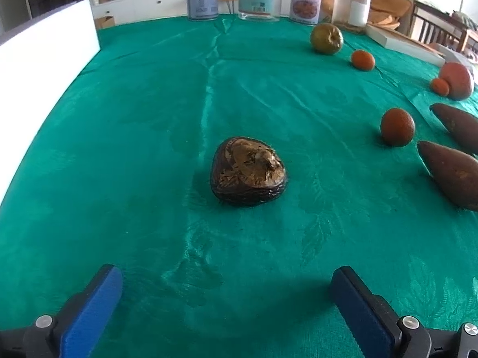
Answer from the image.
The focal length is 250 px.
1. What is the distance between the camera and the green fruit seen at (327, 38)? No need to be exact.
Roughly 27 centimetres.
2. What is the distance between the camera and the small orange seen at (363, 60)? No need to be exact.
Roughly 26 centimetres.
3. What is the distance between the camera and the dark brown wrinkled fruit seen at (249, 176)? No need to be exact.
Roughly 12 centimetres.
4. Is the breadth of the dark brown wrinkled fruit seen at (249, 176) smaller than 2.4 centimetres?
No.
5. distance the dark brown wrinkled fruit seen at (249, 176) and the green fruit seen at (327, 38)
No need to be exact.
Roughly 28 centimetres.
